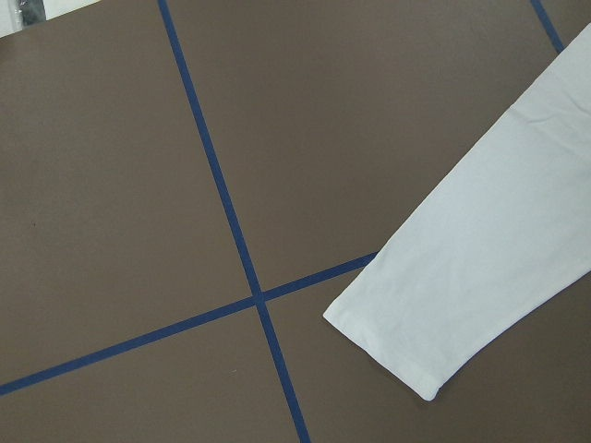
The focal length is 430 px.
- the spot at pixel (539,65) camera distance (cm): 46.8
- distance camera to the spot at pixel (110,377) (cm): 44.1
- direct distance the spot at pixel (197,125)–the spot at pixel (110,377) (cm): 28.4
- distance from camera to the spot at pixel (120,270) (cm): 45.9
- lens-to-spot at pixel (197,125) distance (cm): 48.2
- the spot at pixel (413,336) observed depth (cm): 42.8
